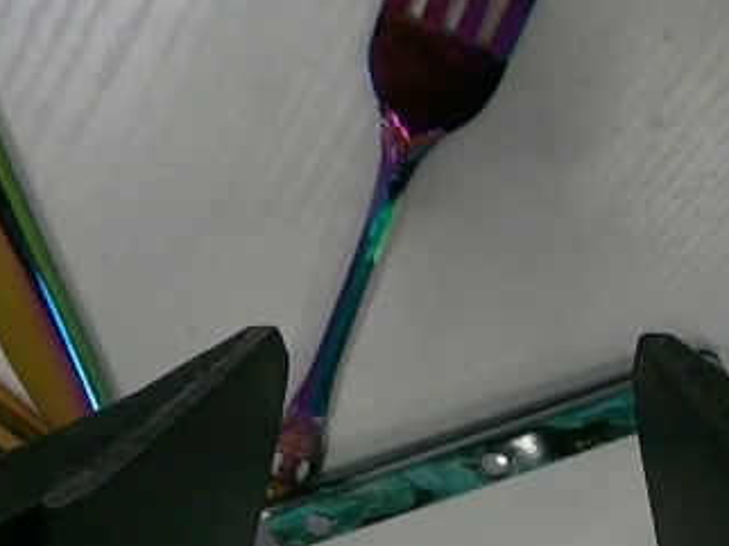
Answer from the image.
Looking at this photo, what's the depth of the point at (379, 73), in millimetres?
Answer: About 172 mm from the camera.
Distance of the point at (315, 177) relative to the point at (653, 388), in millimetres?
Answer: My estimate is 85 mm.
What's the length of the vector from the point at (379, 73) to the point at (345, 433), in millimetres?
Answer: They're about 91 mm apart.
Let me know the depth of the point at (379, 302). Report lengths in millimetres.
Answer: Roughly 199 mm.
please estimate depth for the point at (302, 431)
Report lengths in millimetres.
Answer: Close to 215 mm.
